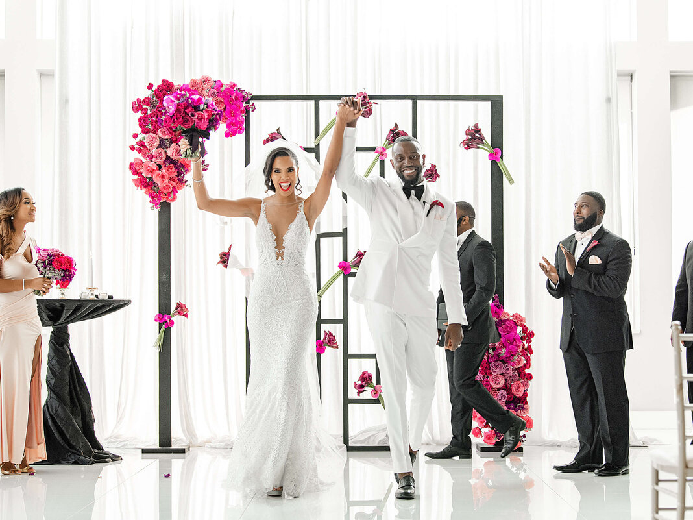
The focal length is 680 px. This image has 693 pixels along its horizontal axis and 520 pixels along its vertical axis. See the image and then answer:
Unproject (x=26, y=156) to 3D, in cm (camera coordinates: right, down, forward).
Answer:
(-297, -96, 634)

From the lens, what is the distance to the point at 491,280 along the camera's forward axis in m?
4.90

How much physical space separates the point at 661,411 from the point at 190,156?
4.86 metres

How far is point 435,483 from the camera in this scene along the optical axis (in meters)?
4.25

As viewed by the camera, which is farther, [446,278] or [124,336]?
[124,336]

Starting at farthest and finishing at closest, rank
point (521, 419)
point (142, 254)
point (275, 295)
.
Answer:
point (142, 254), point (521, 419), point (275, 295)

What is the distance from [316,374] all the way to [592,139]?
3.21 meters

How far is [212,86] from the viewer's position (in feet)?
15.2

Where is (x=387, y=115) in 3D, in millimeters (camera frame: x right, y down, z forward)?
(366, -1278, 6050)

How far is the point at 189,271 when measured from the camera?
5948mm

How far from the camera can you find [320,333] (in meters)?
5.48

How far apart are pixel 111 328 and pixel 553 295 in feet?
12.2

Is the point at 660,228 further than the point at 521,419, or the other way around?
the point at 660,228

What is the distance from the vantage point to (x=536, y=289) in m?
6.00

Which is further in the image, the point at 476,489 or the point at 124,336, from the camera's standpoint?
the point at 124,336

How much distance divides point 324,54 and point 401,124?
0.92 meters

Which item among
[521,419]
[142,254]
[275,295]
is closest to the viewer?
[275,295]

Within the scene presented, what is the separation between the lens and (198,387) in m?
5.91

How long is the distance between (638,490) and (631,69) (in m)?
4.13

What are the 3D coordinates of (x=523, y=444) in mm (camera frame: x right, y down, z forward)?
(1497, 1555, 5751)

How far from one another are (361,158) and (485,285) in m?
1.74

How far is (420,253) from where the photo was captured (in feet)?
12.9

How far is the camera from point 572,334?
4.52 metres
